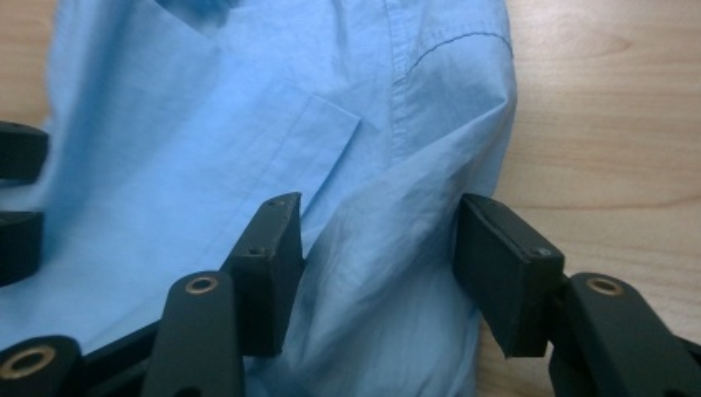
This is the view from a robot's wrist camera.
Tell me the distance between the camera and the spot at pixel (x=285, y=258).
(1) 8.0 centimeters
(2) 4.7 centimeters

1

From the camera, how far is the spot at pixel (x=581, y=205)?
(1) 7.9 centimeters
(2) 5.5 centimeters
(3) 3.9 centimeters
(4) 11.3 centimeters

4

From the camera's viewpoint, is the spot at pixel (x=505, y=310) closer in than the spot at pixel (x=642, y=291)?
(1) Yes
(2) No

1

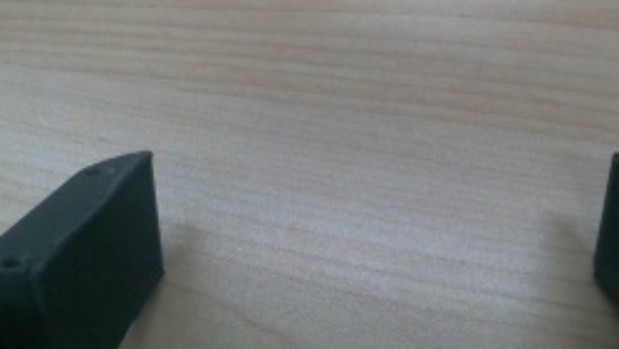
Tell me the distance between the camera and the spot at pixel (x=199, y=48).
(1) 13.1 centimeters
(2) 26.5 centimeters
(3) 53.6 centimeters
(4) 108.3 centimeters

1

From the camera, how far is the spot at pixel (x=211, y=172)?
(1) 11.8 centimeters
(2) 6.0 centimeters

1

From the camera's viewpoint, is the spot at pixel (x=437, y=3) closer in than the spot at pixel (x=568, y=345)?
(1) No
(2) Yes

1

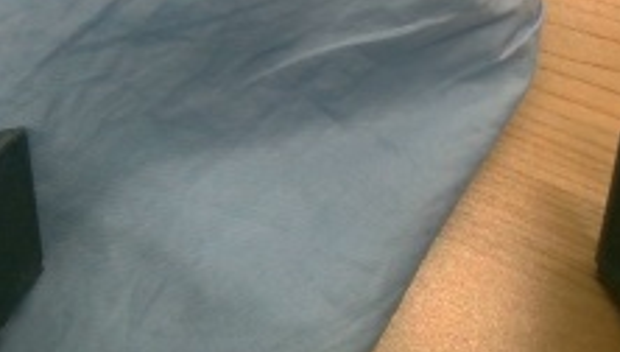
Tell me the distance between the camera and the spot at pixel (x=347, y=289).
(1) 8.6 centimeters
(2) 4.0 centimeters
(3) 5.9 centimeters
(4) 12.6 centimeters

1

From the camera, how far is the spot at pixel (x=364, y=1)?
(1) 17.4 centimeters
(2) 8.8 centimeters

2

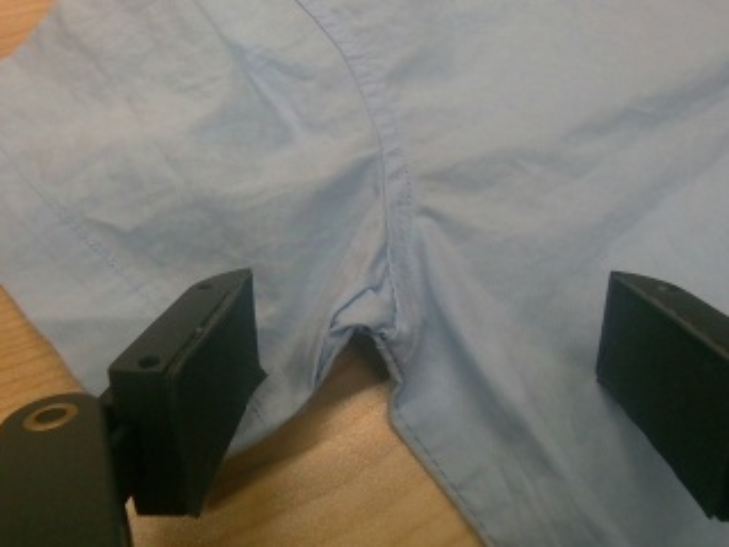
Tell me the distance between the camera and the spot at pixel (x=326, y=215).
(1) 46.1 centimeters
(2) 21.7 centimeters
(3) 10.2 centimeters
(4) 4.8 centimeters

3

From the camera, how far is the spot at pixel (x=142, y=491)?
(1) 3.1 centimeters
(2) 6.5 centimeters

2

